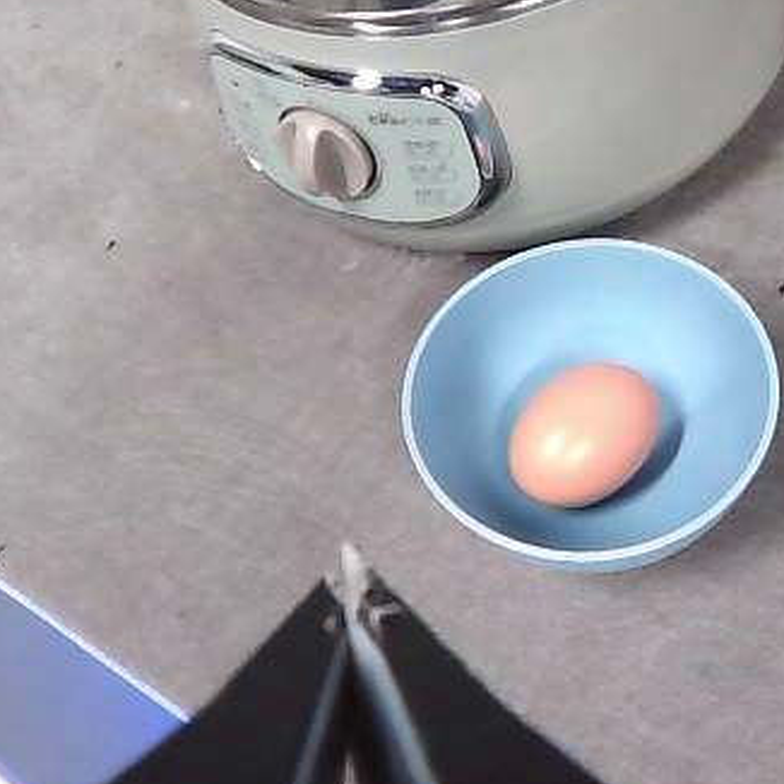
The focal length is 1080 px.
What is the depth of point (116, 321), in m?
0.493
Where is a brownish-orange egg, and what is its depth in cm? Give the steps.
Pixel: (585, 434)
Endpoints: (540, 500), (628, 368)
Size in pixels = √((628 − 540)² + (500 − 368)²) = 159 px
True size ≈ 5.5 cm
Depth = focal length × true size ÷ size in pixels = 1080 × 5.5 ÷ 159 = 37.4 cm
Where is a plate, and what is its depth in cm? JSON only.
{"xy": [467, 361], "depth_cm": 39.1}
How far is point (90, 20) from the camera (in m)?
0.607
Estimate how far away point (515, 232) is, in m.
0.419
